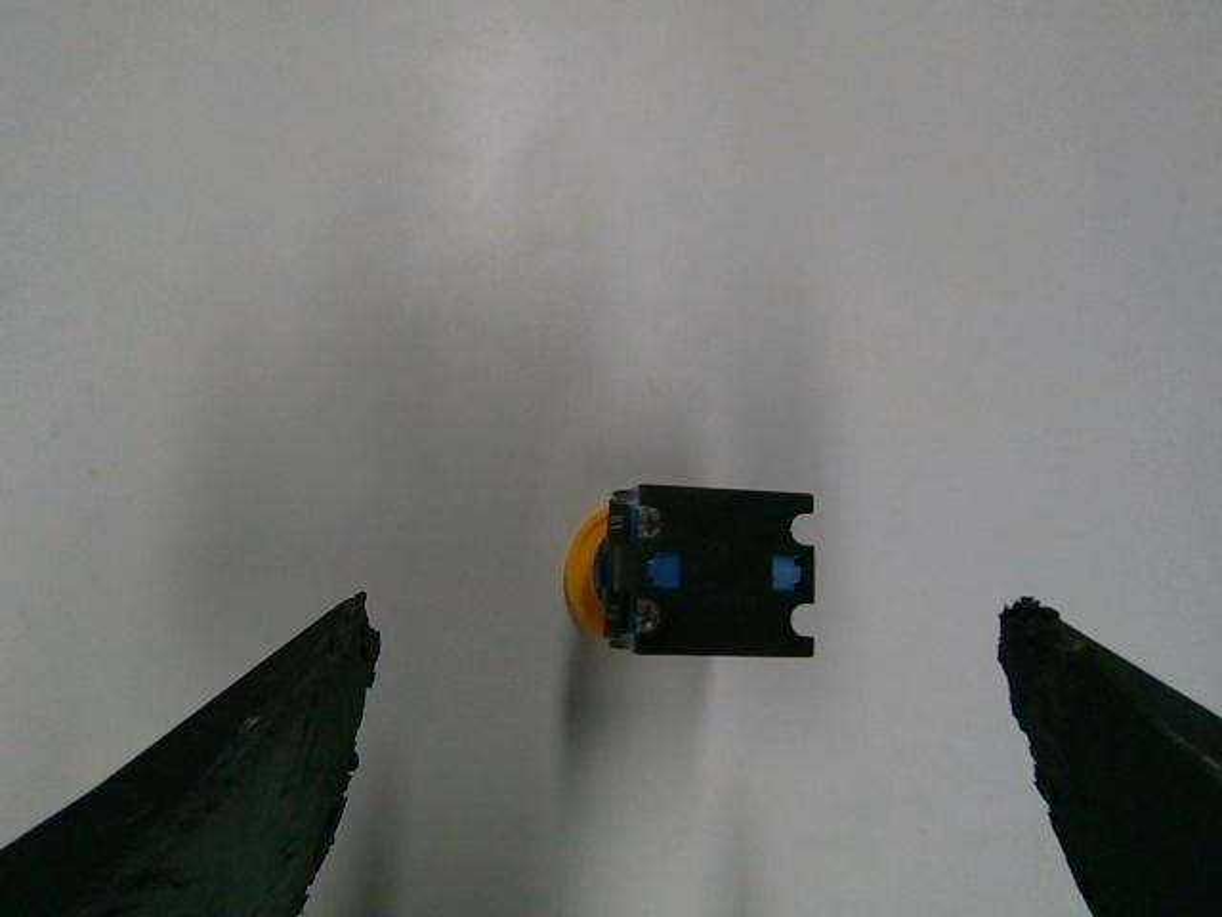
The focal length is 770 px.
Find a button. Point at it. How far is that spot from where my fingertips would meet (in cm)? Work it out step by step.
Where the fingertips would meet: pixel (676, 630), depth ≈ 10.2 cm
Button: pixel (716, 570), depth ≈ 13.3 cm
Forward = object depth − fingertip depth = 13.3 − 10.2 = 3.1 cm
Right of the fingertips ≈ 1.0 cm
Down from the fingertips ≈ -0.4 cm
Straight-line distance = √(forward² + right² + down²) = √(3.1² + 1.0² + (-0.4)²) = 3.3 cm
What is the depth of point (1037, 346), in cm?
24.9
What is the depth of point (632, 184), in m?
0.228
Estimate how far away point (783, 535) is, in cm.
13.6
